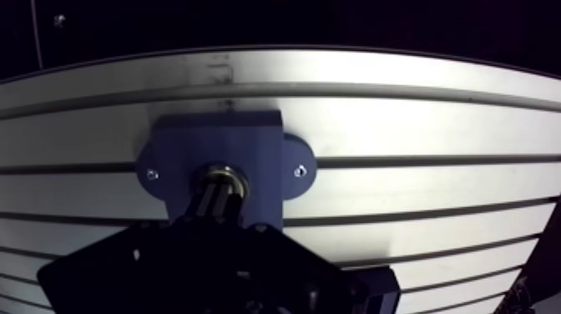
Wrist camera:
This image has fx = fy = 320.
Q1. What's the distance from my viewpoint to point (533,210) in centimeters? A rough figure will do.
A1. 25 cm

Q2. Where along the depth axis is point (47,76), counting from the camera in centimeters? A rough figure will do.
A2. 17 cm

Q3. distance camera point (494,68)
Answer in centimeters. A rough figure will do.
A3. 18 cm

Q4. Is the separation between point (332,97) and the camera under 50 cm? Reply YES or NO.
A4. YES

